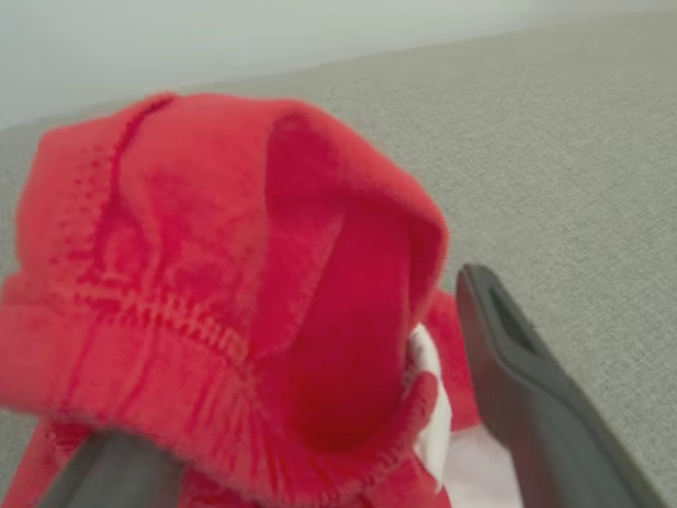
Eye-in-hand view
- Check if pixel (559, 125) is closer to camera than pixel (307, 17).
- Yes
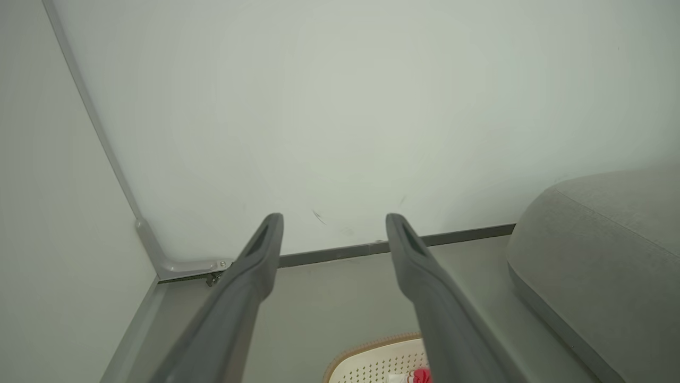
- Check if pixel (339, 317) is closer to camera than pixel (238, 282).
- No
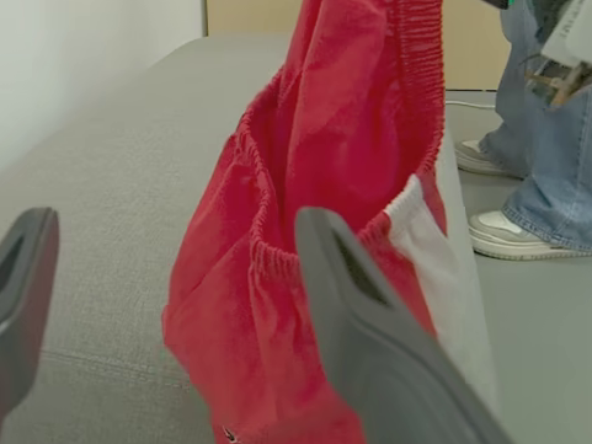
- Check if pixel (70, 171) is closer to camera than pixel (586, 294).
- Yes
